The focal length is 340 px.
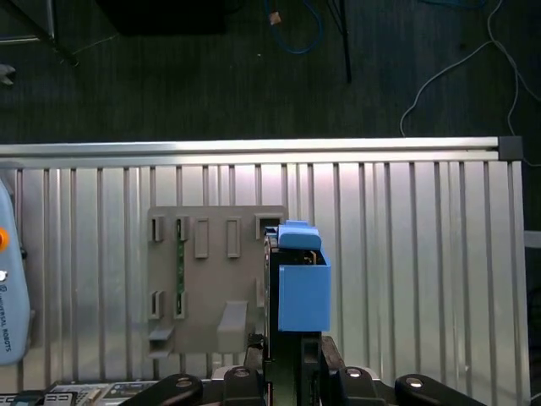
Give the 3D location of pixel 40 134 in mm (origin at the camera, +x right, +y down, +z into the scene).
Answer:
(-900, -285, 1289)

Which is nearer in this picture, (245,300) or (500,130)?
(245,300)

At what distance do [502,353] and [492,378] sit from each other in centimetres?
4.2

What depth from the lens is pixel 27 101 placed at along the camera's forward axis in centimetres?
129.2

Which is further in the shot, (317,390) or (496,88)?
(496,88)

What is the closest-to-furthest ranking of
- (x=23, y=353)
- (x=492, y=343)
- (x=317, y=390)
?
(x=317, y=390) → (x=23, y=353) → (x=492, y=343)

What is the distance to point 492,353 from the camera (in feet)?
1.70

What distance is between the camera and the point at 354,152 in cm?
51.4

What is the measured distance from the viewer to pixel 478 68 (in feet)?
4.50

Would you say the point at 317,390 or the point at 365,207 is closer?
the point at 317,390

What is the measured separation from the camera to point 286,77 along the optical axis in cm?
132.9

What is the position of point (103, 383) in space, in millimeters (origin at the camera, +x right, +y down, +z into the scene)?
(-246, 259, 486)

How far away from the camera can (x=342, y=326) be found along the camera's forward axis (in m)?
0.51

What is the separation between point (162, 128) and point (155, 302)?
3.200 ft

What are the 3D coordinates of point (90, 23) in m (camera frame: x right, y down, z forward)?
(-0.714, -0.729, 1.310)

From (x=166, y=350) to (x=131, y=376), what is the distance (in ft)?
0.29

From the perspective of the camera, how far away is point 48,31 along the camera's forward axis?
1237 millimetres

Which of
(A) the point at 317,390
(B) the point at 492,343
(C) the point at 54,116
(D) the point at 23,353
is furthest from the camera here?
(C) the point at 54,116

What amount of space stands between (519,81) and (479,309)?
1.31 metres

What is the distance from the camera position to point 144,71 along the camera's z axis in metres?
1.31

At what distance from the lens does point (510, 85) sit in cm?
137.5

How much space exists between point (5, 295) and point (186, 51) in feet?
3.74

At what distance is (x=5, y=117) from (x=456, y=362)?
5.388 feet
